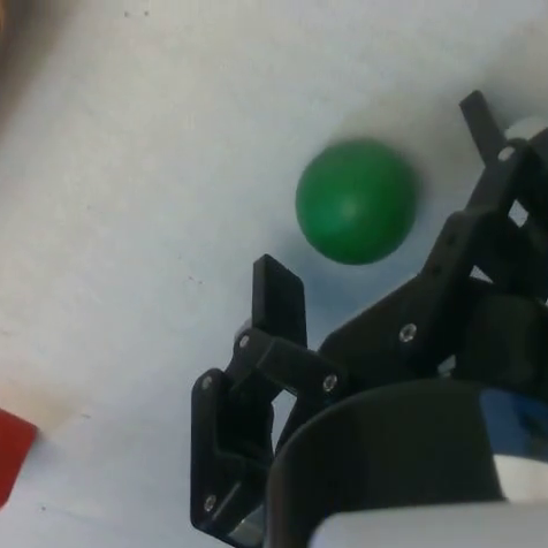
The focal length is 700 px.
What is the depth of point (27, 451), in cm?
38.3
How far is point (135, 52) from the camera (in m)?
0.240
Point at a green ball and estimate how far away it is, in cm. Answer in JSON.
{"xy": [355, 196], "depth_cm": 23.2}
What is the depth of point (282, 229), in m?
0.288
